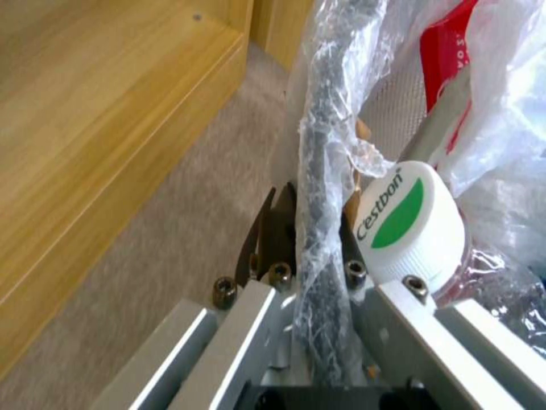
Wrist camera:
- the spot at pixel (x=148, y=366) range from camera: 7.2 cm
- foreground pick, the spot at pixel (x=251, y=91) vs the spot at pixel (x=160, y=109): The spot at pixel (x=160, y=109)
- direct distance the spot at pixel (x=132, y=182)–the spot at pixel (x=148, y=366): 31.8 cm
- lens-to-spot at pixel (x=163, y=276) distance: 37.6 cm
